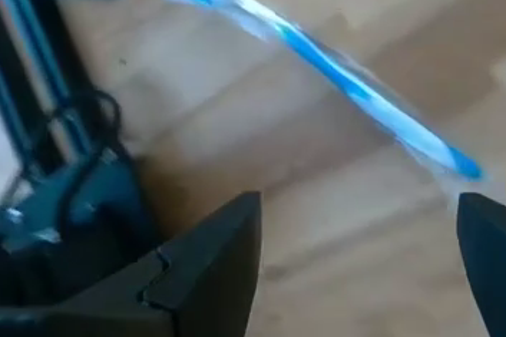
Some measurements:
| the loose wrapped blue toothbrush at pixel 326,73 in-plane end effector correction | 0.4 centimetres to the left, 0.4 centimetres up |
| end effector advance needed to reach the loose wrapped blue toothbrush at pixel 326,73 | 13.5 centimetres |
